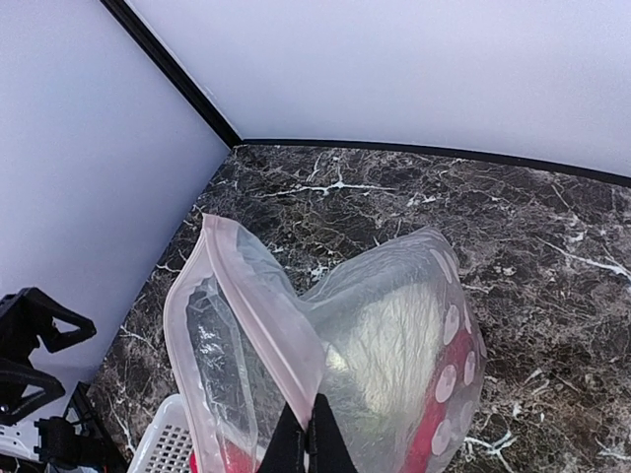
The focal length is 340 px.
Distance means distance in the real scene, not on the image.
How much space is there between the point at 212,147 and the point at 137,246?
310 mm

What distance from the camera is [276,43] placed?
499 mm

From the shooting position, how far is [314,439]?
69 mm

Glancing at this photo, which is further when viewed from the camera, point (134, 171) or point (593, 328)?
point (134, 171)

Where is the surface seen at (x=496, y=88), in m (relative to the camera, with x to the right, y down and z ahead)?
(0.253, -0.198, 0.371)

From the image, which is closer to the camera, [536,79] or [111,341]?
[536,79]

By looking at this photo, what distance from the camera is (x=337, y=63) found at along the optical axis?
0.481 m

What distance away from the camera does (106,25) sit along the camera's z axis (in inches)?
20.92

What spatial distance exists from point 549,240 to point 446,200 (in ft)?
0.521

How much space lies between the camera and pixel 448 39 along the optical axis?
35.2cm

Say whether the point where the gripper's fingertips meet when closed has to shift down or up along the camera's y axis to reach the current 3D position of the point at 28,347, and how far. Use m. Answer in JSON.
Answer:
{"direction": "down", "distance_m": 0.053}

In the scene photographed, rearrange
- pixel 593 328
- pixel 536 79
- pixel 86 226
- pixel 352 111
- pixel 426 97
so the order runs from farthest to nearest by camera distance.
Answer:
pixel 86 226 > pixel 352 111 > pixel 426 97 > pixel 536 79 > pixel 593 328

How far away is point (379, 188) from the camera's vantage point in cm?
52.0

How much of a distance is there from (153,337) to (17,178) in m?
0.411

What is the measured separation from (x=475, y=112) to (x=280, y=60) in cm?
33.3

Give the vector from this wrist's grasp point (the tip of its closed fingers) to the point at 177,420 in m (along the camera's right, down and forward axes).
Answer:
(-0.159, 0.175, 0.263)

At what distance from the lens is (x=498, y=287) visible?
354 mm

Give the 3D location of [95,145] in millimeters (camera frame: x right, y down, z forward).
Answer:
(-436, -190, 587)

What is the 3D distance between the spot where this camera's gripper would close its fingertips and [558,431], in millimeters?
330

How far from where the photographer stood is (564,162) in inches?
15.53

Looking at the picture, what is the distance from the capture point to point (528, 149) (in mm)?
420

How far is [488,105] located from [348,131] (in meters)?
0.278

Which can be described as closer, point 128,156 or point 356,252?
point 356,252

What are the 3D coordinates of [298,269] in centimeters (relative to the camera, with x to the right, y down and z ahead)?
(-1.2, 4.9, 51.0)

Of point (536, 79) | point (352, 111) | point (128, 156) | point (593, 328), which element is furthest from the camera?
point (128, 156)

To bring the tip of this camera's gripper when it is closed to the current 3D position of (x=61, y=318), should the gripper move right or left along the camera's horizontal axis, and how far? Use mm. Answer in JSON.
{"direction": "left", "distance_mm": 217}

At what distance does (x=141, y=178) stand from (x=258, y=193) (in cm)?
28.1
